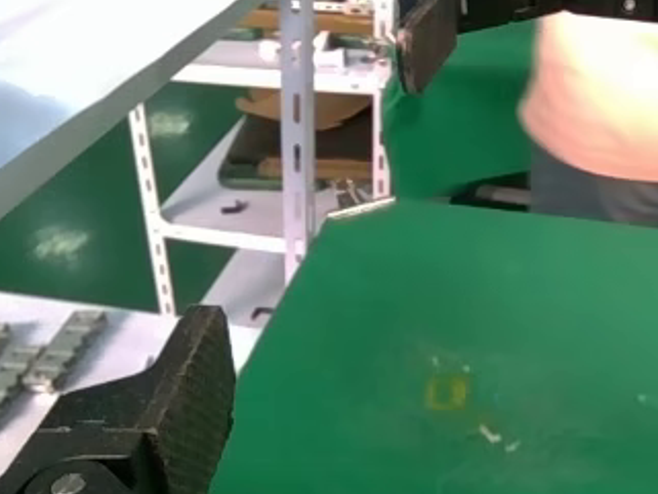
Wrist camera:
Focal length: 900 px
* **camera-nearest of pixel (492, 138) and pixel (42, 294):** Pixel (492, 138).
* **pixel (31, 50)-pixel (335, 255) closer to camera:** Pixel (31, 50).
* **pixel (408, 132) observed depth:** 1.56 m.
